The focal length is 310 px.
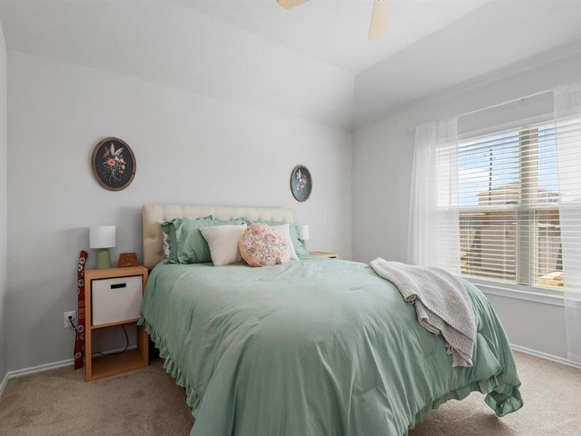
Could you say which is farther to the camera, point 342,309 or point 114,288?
point 114,288

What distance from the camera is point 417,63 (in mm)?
3104

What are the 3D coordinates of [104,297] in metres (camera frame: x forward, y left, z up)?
(2.25, 1.36, -0.58)

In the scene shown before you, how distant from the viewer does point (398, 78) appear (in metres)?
3.38

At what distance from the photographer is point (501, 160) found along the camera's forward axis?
9.81 feet

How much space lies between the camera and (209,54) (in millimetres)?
2813

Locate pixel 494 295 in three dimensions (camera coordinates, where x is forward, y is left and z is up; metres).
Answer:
(3.00, -1.95, -0.74)

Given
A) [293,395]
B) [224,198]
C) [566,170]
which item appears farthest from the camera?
[224,198]

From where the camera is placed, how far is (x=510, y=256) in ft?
9.68

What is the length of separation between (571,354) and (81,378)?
3729 millimetres

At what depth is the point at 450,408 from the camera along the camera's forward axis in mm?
1874

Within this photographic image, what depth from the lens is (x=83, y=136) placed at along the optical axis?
254 centimetres

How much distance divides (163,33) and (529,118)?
3215mm

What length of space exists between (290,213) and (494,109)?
229 cm

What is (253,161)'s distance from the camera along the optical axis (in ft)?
11.7

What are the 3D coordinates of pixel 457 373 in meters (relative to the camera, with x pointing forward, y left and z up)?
(1.47, -0.78, -0.73)

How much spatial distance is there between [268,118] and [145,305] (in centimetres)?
243

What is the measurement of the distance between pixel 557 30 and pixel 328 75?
6.41ft

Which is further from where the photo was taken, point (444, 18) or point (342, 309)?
point (444, 18)

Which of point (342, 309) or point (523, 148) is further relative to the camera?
point (523, 148)

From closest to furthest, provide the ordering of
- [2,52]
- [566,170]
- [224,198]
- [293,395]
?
[293,395]
[2,52]
[566,170]
[224,198]

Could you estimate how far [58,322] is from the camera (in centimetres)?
243

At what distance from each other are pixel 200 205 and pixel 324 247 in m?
1.83
